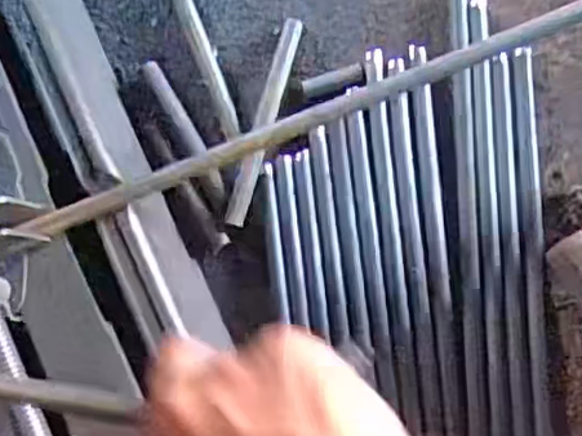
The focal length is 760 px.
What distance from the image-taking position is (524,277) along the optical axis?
0.473 meters

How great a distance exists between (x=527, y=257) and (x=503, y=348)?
2.30 inches

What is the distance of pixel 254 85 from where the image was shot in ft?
1.626

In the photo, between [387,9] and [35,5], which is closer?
[35,5]

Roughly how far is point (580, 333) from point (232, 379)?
0.295 meters

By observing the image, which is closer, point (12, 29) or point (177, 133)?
point (12, 29)

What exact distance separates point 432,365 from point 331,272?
0.281 ft

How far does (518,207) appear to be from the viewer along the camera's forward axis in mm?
477

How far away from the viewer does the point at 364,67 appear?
19.17 inches

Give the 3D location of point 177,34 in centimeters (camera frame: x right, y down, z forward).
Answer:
(-7.6, -12.3, 50.6)

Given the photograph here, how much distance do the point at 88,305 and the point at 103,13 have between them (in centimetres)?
20.6

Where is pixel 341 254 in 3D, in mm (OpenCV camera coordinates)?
(32, 23, 485)

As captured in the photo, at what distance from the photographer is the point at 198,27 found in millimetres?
501

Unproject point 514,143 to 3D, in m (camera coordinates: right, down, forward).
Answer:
(0.140, -0.046, 0.478)

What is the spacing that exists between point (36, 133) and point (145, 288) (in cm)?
11.5

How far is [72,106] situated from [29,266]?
97 millimetres

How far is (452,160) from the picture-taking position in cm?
48.2

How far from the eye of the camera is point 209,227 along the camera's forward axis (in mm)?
494

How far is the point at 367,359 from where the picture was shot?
1.568 feet

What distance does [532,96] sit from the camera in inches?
18.93
